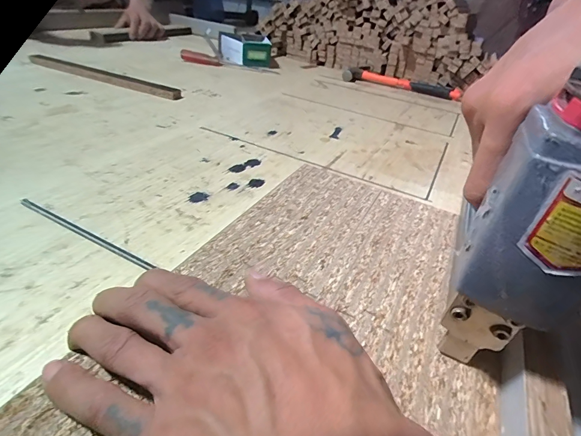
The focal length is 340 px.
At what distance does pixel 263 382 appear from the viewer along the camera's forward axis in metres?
0.129

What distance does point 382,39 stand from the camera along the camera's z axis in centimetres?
81.7

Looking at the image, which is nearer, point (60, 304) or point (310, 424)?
point (310, 424)

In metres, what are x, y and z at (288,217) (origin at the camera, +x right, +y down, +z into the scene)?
(-0.002, -0.001, 0.286)

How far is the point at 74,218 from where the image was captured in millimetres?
284

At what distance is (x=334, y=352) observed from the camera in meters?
0.143

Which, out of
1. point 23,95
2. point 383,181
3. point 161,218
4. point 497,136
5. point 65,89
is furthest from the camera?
point 65,89

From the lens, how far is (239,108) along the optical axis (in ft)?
1.788

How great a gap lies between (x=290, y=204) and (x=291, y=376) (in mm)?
185

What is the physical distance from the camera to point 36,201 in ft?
0.969

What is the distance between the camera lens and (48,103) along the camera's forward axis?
1.549 feet

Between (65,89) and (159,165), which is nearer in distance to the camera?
(159,165)

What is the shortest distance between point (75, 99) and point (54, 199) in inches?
10.92

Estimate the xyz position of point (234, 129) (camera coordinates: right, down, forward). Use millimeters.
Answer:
(-78, -124, 481)

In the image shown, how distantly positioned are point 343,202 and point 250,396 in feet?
0.702

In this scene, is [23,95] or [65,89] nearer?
[23,95]

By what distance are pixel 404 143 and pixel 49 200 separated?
0.440m

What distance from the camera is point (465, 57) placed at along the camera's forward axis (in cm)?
75.2

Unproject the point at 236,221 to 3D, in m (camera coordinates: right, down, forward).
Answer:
(-0.042, 0.003, 0.271)

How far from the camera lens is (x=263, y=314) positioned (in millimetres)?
158

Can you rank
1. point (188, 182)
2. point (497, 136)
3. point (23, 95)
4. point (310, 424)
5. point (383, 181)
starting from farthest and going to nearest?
1. point (23, 95)
2. point (383, 181)
3. point (188, 182)
4. point (497, 136)
5. point (310, 424)

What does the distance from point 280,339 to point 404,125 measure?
1.697 feet

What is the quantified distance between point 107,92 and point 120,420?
1.806ft
